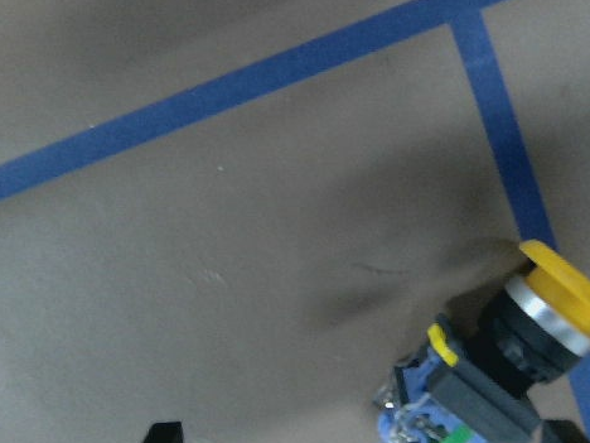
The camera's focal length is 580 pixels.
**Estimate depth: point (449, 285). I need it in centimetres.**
18.6 cm.

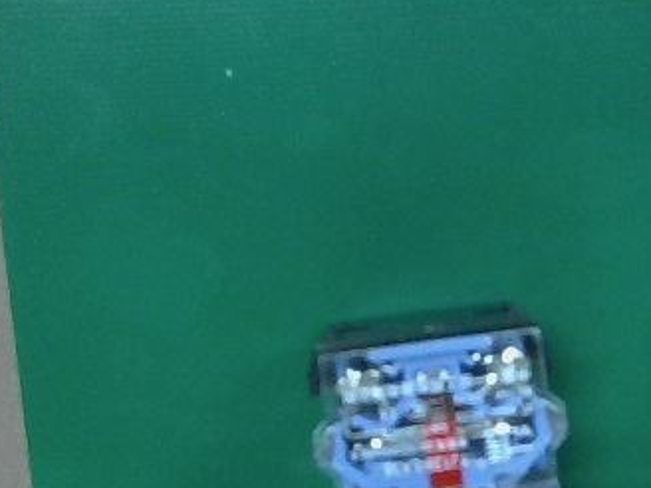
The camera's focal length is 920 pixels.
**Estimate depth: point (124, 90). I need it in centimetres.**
15.3 cm.

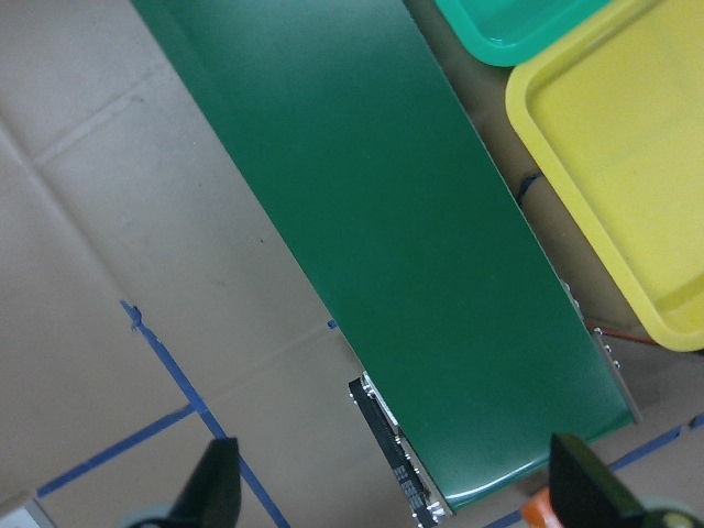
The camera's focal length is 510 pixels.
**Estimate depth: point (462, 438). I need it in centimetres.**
37.1 cm.

